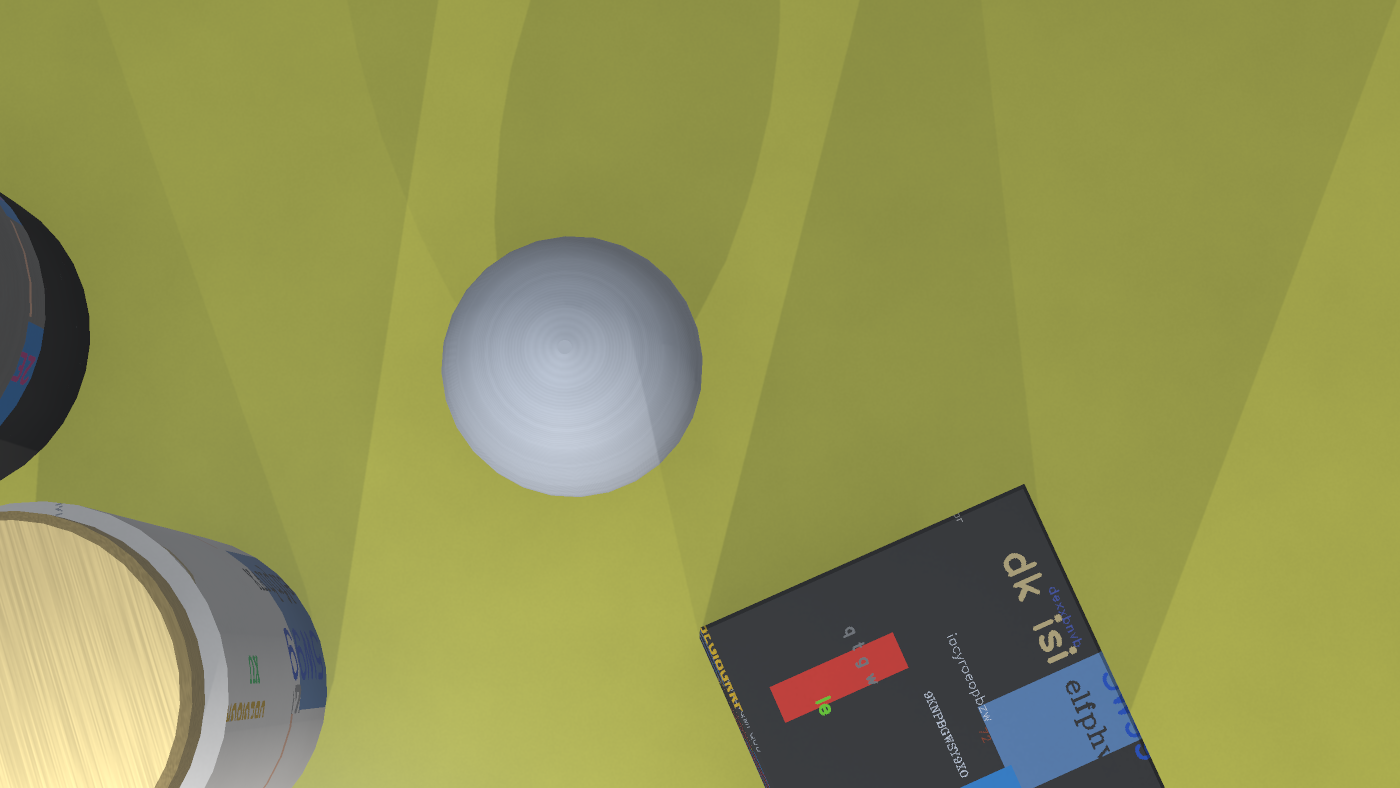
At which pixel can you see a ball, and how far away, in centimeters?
(572,366), 50.7 centimeters

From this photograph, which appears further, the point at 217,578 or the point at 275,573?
the point at 275,573

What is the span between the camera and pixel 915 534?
40.6 cm

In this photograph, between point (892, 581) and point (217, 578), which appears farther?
point (217, 578)

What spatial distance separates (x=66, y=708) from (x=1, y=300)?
0.408ft

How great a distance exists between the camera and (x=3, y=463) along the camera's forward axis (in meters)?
0.557

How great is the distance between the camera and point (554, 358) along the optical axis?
1.664ft

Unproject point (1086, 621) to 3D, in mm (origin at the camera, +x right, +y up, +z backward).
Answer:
(74, -44, -404)

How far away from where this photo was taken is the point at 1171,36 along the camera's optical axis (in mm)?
586

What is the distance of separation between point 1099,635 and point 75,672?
273 millimetres

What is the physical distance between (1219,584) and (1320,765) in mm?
54

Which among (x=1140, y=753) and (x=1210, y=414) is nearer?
(x=1140, y=753)

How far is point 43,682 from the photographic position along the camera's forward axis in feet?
1.381

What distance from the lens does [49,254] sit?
0.553 metres

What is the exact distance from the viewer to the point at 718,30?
586 mm

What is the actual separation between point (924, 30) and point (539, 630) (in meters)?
0.197

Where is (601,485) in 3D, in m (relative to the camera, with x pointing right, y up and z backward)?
(-0.025, -0.023, -0.528)

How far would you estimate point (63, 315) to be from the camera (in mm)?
551
